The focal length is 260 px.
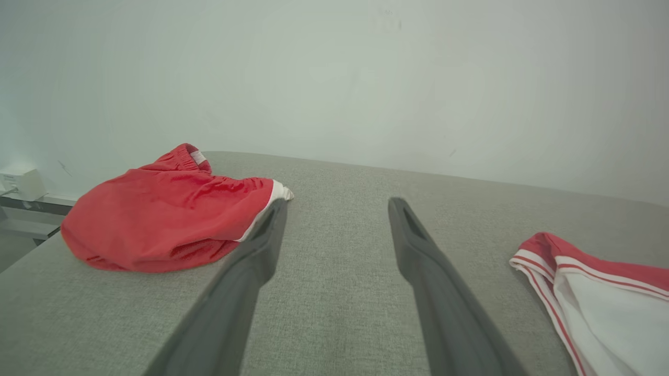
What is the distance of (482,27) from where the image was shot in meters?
0.483

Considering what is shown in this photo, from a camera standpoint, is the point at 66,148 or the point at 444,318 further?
the point at 66,148

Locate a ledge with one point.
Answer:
(36,200)

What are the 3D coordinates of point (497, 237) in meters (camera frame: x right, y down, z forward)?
(0.191, 0.045, 0.293)

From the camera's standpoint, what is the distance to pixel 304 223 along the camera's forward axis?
285 mm

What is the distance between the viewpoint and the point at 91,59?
539 mm

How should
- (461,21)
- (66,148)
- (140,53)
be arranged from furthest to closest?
(66,148)
(140,53)
(461,21)

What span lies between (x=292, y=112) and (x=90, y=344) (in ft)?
1.691

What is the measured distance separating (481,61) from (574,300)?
484 mm

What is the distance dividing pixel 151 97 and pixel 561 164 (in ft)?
3.291

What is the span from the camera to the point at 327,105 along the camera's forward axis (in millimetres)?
567

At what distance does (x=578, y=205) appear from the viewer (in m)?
0.402

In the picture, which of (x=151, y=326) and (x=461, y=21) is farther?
(x=461, y=21)

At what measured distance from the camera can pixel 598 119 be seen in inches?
21.69

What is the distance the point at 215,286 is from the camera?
0.221ft

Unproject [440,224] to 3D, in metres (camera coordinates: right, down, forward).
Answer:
(0.128, 0.031, 0.304)

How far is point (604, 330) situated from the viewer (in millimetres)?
203

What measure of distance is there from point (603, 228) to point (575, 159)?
14.01 inches
